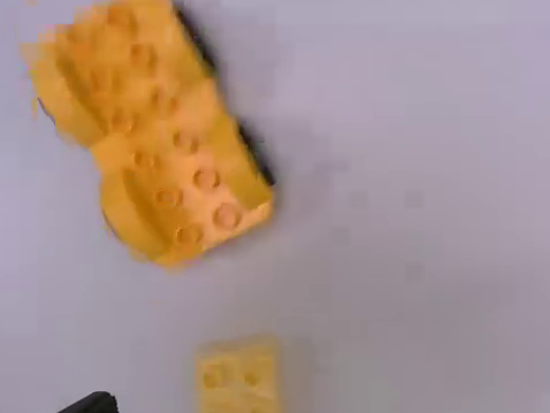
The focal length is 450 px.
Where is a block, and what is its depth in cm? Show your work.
Location: (237, 388)
Edge pixels: (198, 399), (279, 390)
Size in the image = √((279 - 198)² + (399 - 390)²) = 81 px
Real size ≈ 3.1 cm
Distance from the camera = focal length · real size / size in the image = 450 · 3.1 / 81 = 17.2 cm
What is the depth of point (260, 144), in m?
0.175
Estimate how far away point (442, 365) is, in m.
0.190
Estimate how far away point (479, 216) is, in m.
0.179
